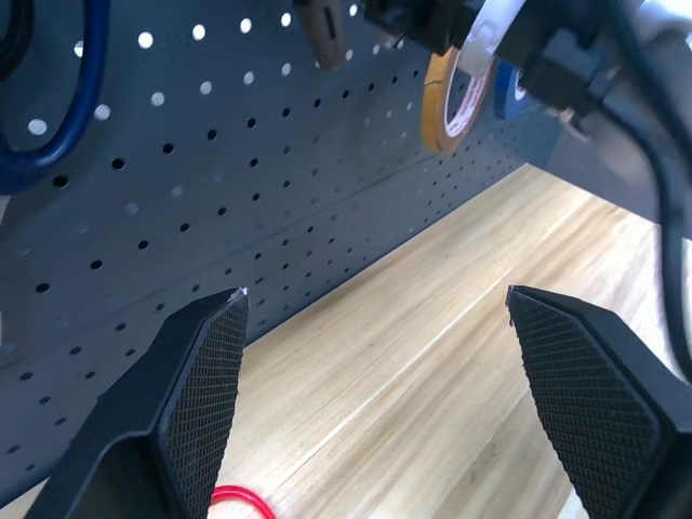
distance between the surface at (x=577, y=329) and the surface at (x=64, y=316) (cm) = 22
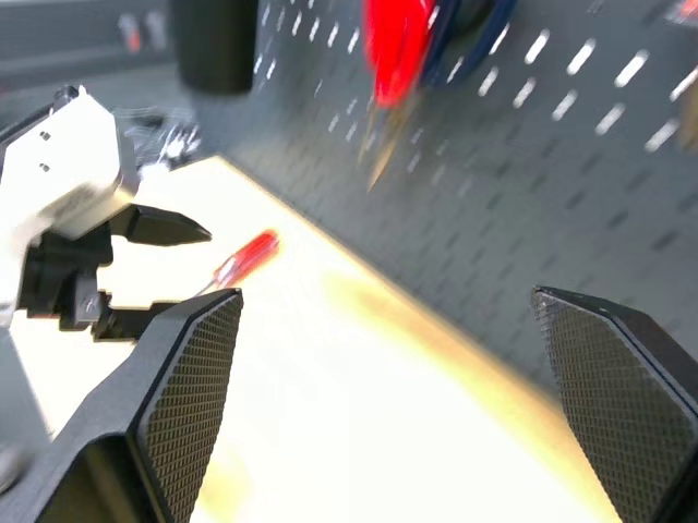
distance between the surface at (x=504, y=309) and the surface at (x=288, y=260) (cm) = 22
